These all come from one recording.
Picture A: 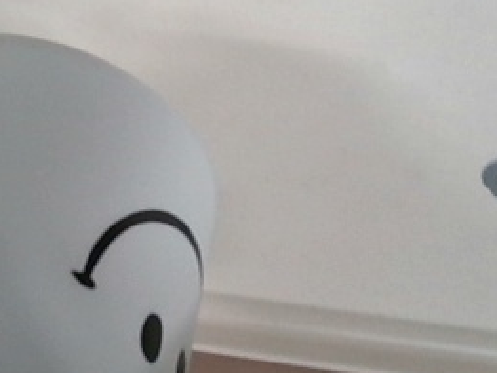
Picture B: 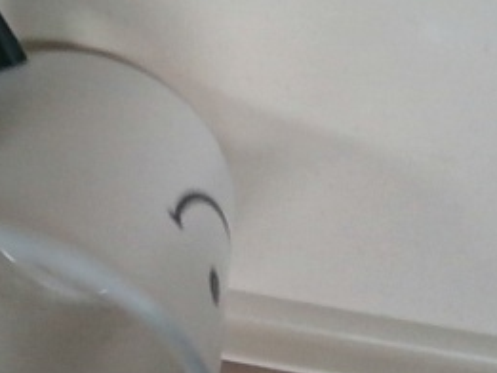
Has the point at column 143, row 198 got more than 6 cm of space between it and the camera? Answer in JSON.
{"answer": true}
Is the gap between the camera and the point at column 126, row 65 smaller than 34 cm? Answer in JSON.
{"answer": true}
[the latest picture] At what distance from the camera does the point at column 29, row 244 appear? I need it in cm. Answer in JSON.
{"answer_cm": 11.7}
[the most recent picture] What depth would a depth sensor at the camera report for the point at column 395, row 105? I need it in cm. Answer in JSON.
{"answer_cm": 19.4}
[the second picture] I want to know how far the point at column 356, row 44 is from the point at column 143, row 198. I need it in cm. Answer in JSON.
{"answer_cm": 7.3}
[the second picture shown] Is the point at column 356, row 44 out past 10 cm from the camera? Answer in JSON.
{"answer": true}
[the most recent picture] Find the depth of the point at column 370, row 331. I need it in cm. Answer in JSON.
{"answer_cm": 23.4}
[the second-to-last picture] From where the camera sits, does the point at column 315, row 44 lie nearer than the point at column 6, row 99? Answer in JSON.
{"answer": false}
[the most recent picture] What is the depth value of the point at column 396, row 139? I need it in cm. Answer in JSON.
{"answer_cm": 19.9}
